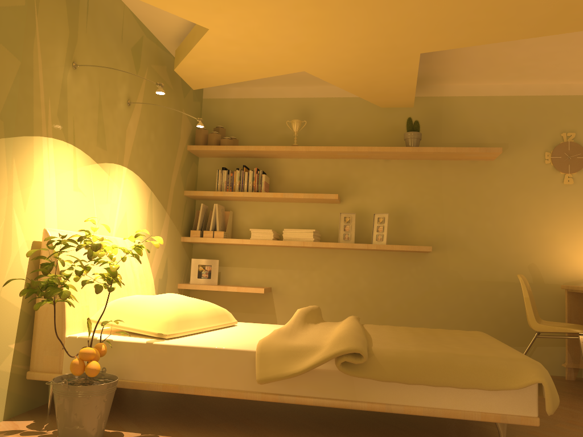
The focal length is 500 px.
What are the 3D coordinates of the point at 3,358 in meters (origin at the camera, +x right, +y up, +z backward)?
(-1.30, -0.63, -2.28)

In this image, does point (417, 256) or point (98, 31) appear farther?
point (417, 256)

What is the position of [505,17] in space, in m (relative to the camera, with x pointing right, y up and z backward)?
(1.16, 1.08, -2.73)

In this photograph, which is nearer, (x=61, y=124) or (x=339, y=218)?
(x=61, y=124)

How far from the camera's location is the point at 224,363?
224cm

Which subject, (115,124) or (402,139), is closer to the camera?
(115,124)

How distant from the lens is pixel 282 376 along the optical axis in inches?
81.9

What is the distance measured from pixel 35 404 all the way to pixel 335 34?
2591mm

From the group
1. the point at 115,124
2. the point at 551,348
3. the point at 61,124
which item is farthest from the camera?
the point at 551,348

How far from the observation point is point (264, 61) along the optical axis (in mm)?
3456

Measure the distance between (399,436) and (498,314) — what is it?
216 centimetres

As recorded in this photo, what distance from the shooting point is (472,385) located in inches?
79.6

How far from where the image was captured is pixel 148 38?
11.9ft

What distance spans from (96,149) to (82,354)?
4.58 feet

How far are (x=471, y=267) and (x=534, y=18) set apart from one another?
2.11 meters

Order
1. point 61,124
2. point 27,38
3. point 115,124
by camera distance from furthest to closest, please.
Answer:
point 115,124, point 61,124, point 27,38

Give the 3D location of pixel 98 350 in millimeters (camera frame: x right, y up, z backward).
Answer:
(-817, -559, -2134)

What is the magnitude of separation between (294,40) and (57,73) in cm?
138

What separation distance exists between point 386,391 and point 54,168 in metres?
1.96

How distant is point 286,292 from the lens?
4.43 meters

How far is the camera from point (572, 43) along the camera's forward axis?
138 inches

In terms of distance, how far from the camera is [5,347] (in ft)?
7.53

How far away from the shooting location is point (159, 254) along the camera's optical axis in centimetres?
391
